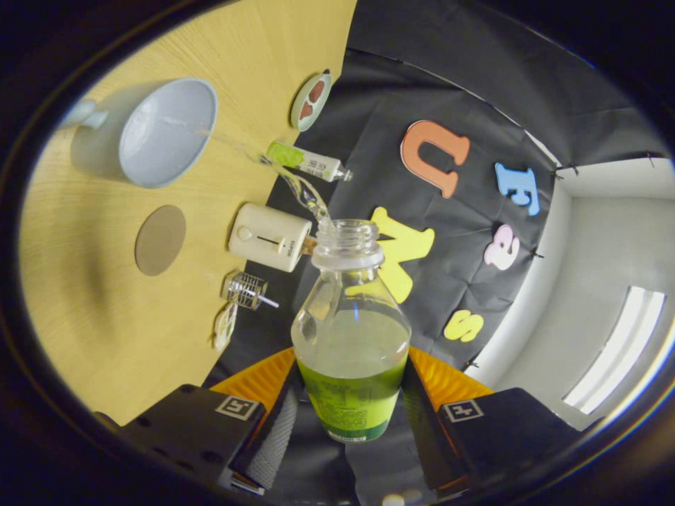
In terms of depth, which comes first from the camera: the point at [529, 303] or the point at [242, 202]? The nearer one is the point at [242, 202].
Along the viewing direction, how far away is the small green-and-white tube seen at [305, 161]? I'd estimate 45.8 cm.
what is distance of the point at [344, 329] to the camera Its depth is about 9.5 cm.
I want to know how far the point at [410, 183] is from the camera. Roughly 74.9 cm from the viewpoint.
how far is it the small green-and-white tube seen at [305, 161] to the point at [529, 303] It comes to 139.9 cm.
